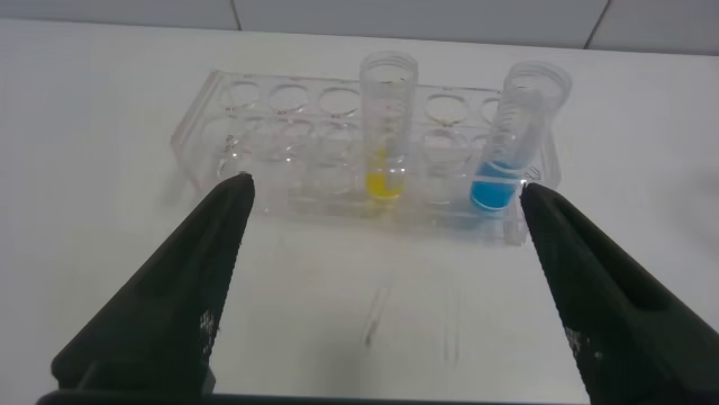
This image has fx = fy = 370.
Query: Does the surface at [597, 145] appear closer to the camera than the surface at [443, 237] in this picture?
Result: no
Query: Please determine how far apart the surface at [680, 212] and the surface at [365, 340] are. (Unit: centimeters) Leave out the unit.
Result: 25.7
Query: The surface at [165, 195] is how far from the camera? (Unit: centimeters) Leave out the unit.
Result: 29.8
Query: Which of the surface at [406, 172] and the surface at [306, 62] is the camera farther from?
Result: surface at [306, 62]
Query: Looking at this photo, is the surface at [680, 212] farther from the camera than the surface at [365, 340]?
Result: yes
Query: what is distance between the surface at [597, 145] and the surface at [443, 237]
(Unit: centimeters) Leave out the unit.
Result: 17.2
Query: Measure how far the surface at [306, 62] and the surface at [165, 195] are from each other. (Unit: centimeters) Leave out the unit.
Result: 20.3
